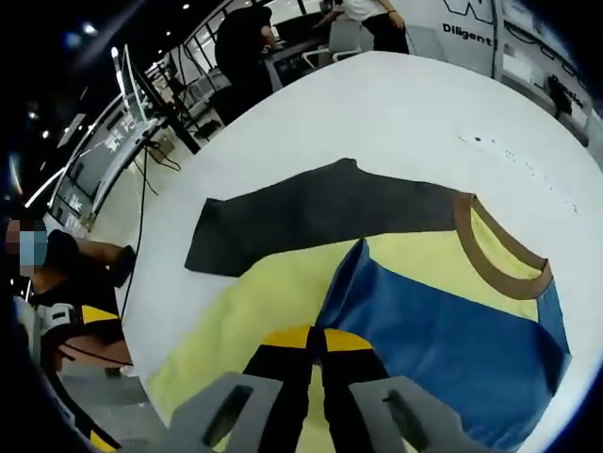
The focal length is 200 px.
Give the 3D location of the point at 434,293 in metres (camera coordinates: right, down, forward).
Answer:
(0.093, 0.044, 0.126)

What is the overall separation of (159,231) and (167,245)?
5.4 cm

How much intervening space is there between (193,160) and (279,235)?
0.327m

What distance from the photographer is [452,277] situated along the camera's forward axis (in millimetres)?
127

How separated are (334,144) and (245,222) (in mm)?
151

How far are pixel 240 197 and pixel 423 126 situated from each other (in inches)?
10.81

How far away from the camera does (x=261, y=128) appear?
0.325 meters

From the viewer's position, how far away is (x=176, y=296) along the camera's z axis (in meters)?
0.193

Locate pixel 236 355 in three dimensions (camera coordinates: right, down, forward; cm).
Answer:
(-6.7, 10.4, 14.3)

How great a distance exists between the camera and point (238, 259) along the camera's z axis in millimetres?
188

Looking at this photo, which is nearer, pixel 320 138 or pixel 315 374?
pixel 315 374

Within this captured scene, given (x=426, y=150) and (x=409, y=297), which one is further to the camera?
(x=426, y=150)

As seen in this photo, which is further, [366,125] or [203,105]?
[203,105]

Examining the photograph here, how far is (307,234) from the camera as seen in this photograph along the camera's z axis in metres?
0.181

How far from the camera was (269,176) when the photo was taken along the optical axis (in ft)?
0.796

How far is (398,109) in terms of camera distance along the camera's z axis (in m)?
0.259

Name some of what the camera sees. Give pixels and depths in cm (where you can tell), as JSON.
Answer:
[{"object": "blue sleeve", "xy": [452, 349], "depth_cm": 9.9}, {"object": "brown collar", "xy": [495, 264]}]

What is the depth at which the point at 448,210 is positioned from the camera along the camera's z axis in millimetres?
155
